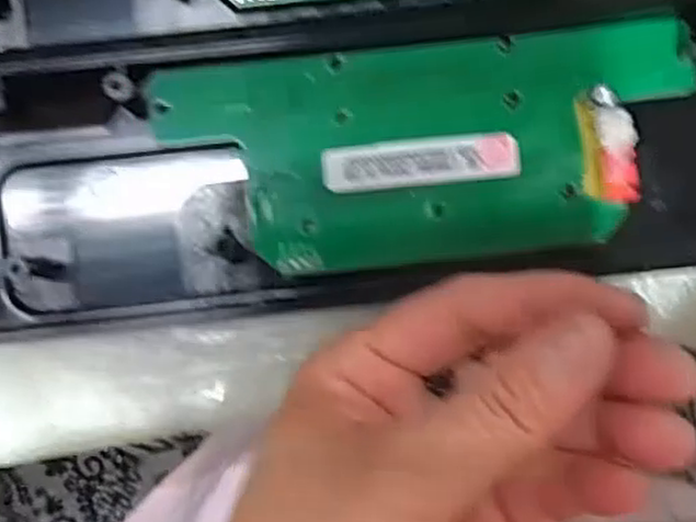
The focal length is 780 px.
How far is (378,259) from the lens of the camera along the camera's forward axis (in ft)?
0.67

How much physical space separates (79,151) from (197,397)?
74 millimetres

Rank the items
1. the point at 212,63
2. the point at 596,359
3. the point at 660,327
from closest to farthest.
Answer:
the point at 596,359 < the point at 212,63 < the point at 660,327

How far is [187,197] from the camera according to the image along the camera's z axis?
0.20 meters

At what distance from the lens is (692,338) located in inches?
9.04

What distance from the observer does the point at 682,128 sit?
216mm

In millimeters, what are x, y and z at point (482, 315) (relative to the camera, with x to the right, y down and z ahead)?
(30, 12, 179)

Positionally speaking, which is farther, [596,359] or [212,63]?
[212,63]

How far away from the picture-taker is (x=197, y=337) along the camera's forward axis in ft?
0.69

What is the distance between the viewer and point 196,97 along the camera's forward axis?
0.637ft

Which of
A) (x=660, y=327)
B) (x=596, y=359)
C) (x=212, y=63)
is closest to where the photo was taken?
(x=596, y=359)

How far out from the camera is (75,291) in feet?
0.66

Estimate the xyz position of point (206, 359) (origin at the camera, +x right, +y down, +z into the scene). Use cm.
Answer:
(-3.9, 2.7, 21.3)

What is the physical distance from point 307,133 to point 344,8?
0.110ft

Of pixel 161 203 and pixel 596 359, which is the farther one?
pixel 161 203

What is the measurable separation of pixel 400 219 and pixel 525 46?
0.179 feet

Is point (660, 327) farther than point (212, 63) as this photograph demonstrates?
Yes

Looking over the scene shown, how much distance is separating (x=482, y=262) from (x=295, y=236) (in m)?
0.05

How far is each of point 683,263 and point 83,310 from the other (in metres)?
0.16

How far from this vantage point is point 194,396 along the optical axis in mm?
214

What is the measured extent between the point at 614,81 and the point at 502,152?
34mm

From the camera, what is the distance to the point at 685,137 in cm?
21.7

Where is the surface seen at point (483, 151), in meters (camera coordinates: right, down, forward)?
(0.034, -0.028, 0.204)
